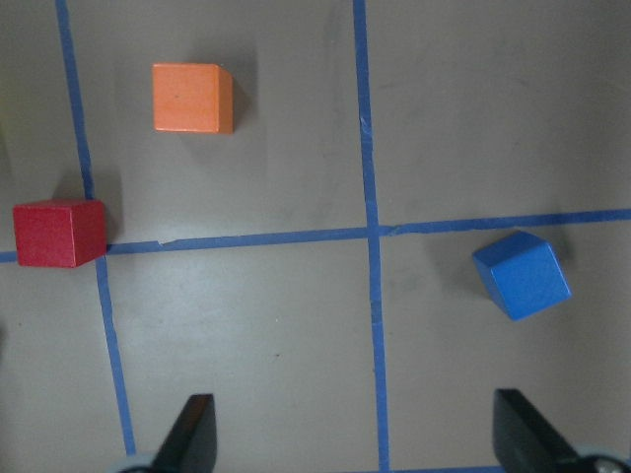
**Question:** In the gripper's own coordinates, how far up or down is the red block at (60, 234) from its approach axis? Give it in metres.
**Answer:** 0.037 metres up

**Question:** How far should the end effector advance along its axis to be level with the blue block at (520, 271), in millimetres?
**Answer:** About 192 millimetres

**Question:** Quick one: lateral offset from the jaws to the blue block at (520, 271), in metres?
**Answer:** 0.142 metres right

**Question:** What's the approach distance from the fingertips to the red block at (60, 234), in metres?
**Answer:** About 0.203 metres

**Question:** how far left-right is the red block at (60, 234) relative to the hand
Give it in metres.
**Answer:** 0.214 metres left

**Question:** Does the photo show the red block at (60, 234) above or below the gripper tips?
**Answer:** Above

